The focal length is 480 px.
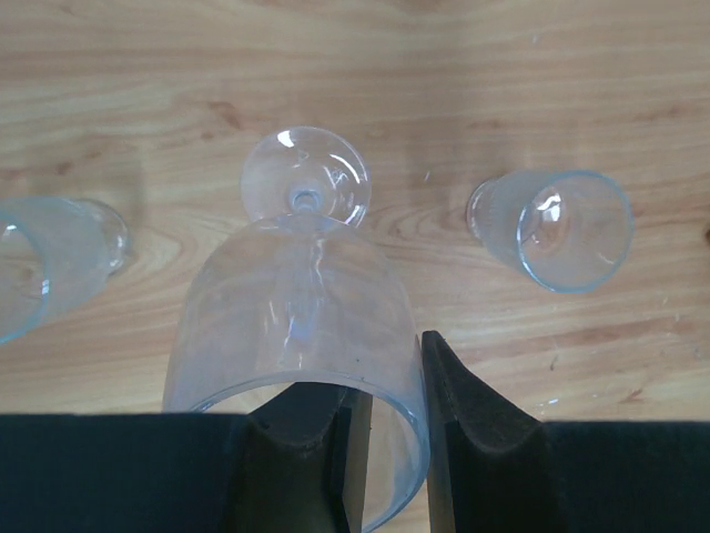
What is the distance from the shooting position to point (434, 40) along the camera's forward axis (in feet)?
1.084

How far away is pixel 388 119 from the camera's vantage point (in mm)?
340

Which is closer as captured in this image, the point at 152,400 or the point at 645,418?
the point at 152,400

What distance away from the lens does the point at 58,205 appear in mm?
277

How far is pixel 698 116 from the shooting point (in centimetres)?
35.1

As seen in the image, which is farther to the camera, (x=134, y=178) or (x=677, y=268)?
(x=677, y=268)

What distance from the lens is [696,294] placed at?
381mm

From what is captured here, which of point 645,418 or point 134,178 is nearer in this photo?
point 134,178

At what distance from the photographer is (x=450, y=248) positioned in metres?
0.361

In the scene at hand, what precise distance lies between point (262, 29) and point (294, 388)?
0.298m

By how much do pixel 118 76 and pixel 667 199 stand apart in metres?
0.412

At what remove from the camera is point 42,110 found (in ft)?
1.074

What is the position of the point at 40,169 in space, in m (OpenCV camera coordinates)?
(-0.207, -0.064, 0.335)

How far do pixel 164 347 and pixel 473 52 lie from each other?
308 mm

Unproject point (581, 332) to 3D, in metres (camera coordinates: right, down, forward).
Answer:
(0.188, 0.055, 0.381)

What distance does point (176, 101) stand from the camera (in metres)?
0.330

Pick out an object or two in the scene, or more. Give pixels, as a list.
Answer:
- held wine glass [296,300]

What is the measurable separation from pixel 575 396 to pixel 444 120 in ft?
0.836
